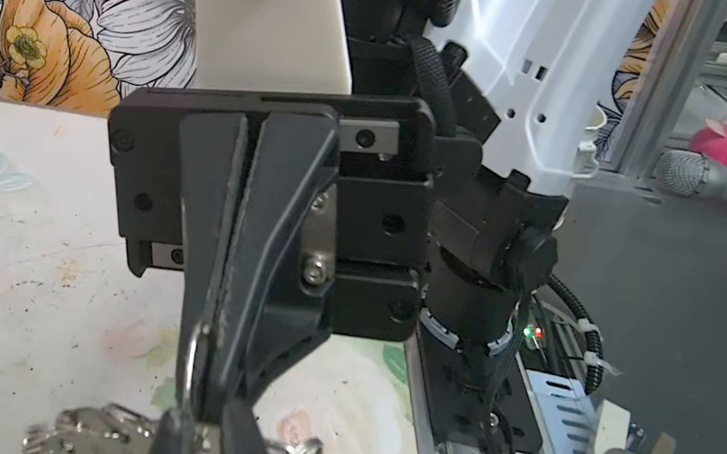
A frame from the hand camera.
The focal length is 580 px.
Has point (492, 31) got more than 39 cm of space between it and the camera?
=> No.
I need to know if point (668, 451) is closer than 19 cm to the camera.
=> No.
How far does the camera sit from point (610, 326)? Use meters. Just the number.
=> 0.577
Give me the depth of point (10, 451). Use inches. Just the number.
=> 13.8
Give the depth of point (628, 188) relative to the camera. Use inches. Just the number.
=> 30.3
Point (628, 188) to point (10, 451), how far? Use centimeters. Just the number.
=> 68.7
